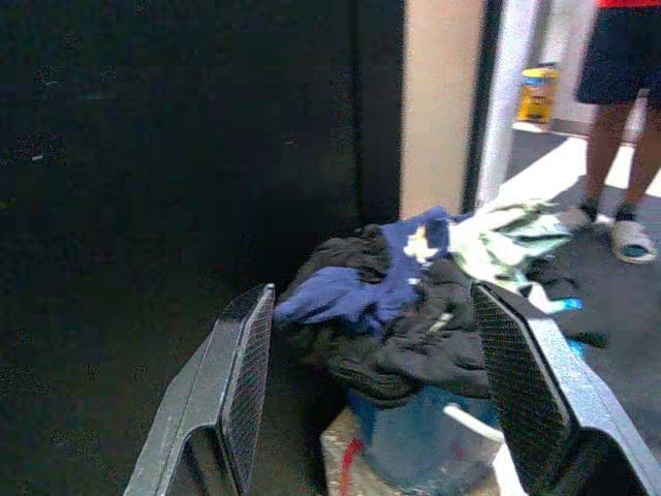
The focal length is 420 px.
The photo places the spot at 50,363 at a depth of thirty-eight centimetres.
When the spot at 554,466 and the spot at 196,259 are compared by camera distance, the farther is the spot at 196,259.
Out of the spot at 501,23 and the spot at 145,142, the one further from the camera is the spot at 501,23.
